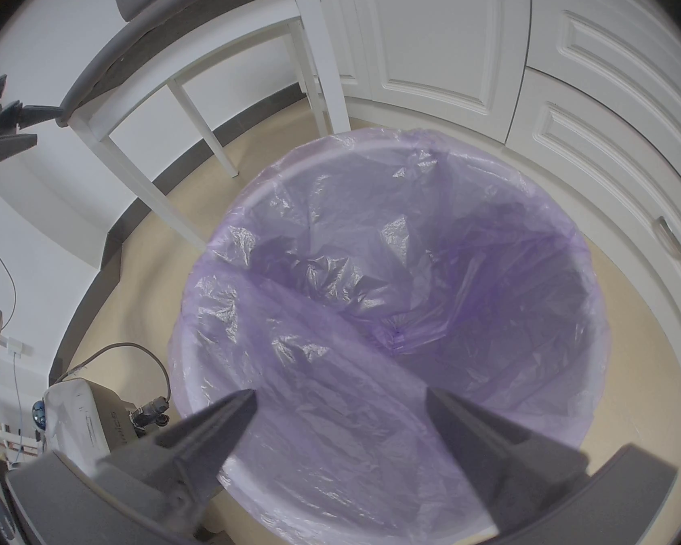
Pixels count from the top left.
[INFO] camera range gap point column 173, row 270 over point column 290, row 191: 34.4 cm
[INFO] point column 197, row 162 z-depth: 79.6 cm
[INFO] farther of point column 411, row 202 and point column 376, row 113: Point column 376, row 113
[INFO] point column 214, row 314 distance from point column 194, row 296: 1.7 cm
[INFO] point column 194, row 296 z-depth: 10.9 cm
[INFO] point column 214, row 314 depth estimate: 11.0 cm
